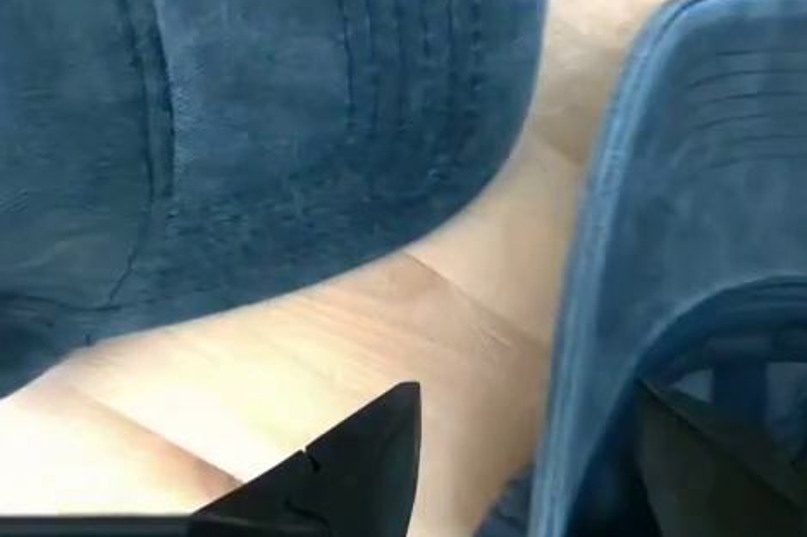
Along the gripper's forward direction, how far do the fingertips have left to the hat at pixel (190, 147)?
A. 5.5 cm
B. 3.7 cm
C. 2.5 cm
C.

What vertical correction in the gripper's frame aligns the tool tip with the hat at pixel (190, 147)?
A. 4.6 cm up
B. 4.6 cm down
A.

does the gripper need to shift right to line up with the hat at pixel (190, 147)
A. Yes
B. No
B.

